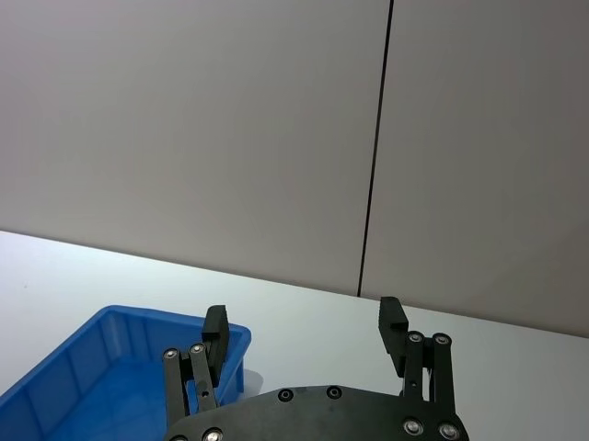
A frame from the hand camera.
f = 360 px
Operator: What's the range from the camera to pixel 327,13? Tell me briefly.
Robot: 43.8 centimetres, roughly.
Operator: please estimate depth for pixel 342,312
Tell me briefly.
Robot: Pixel 342,312 sits about 52.8 centimetres away.
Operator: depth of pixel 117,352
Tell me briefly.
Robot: 42.5 centimetres.
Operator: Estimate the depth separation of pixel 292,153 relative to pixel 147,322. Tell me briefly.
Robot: By about 11.2 centimetres.
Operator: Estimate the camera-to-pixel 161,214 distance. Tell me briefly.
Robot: Somewhere near 61.7 centimetres.
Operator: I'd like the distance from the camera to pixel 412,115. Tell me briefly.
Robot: Roughly 45.5 centimetres from the viewpoint.
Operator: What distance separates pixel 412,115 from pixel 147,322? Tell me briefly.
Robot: I'd say 40.3 centimetres.
